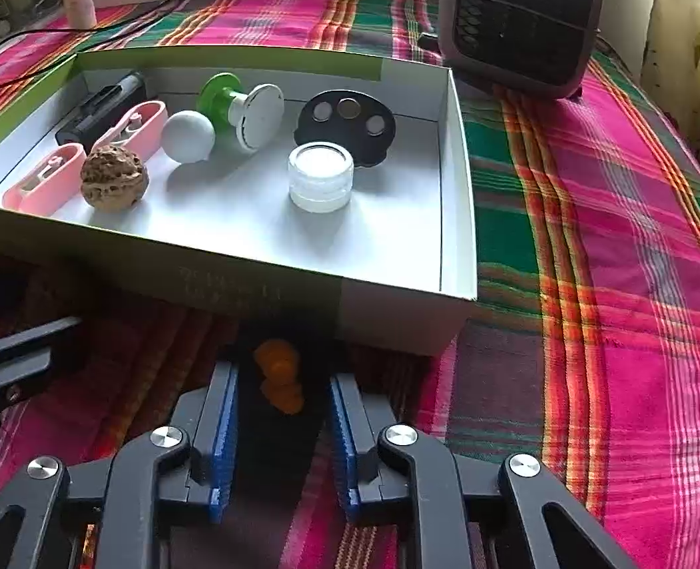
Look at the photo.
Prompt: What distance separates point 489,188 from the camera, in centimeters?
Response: 19.1 cm.

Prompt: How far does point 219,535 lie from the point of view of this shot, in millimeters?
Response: 97 mm.

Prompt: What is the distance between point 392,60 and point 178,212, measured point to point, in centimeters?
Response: 13.3 cm.

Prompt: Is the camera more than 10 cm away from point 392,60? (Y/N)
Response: Y.

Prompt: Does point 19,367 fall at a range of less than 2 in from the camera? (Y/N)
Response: N.

